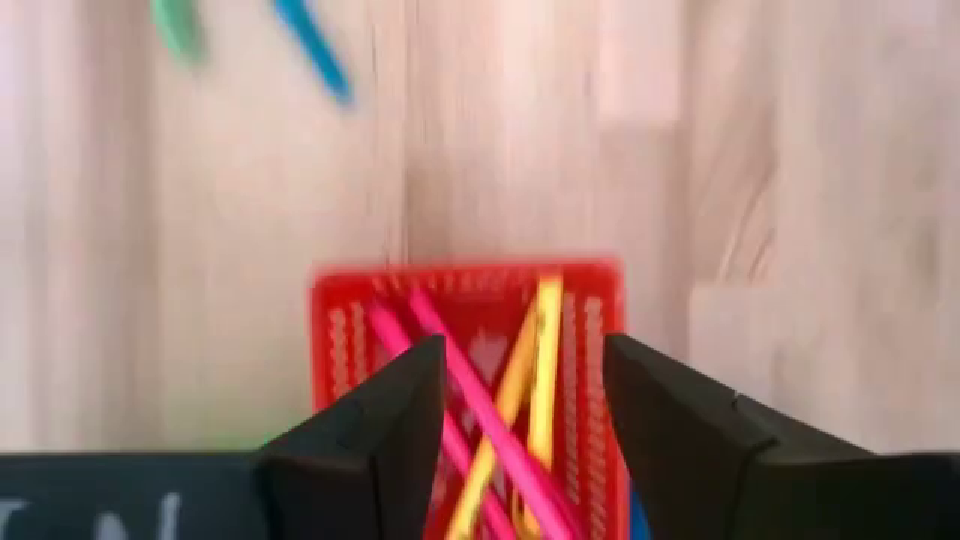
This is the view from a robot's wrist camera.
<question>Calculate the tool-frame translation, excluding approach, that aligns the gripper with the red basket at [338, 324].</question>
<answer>6.5 centimetres left / 2.5 centimetres down</answer>
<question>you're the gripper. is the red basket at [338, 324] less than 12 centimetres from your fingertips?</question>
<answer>yes</answer>
